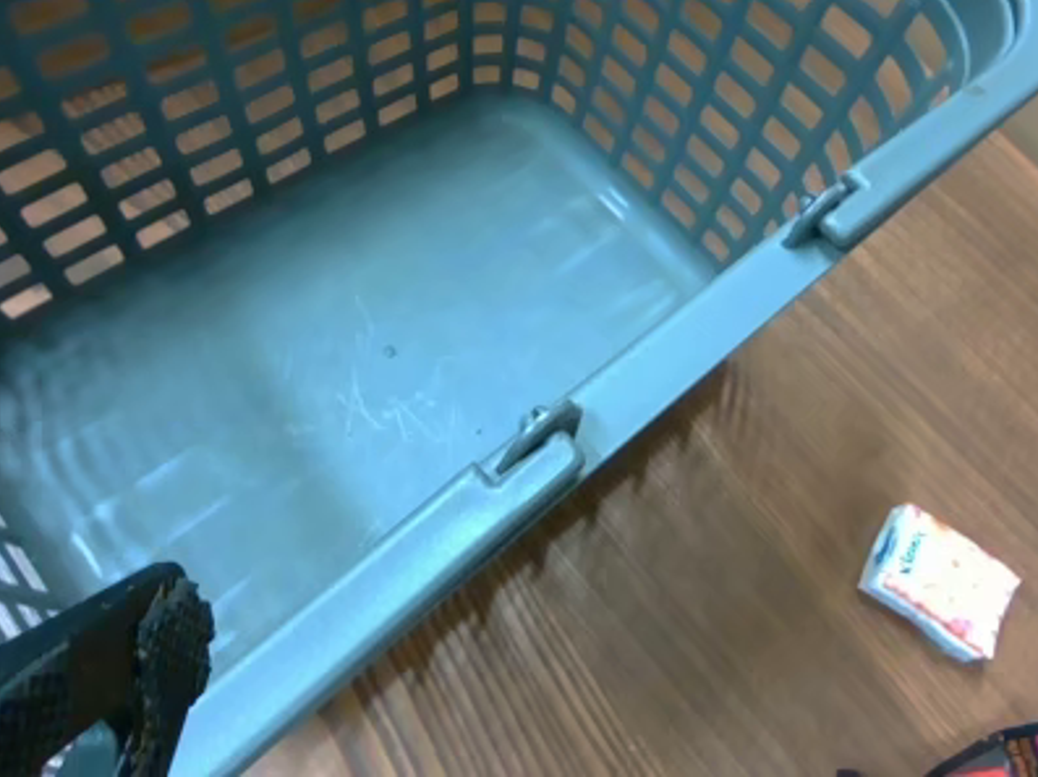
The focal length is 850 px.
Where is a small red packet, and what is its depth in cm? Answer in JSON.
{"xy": [939, 582], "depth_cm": 44.0}
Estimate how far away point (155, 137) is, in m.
0.393
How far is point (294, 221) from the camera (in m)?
0.470
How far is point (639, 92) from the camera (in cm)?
47.9
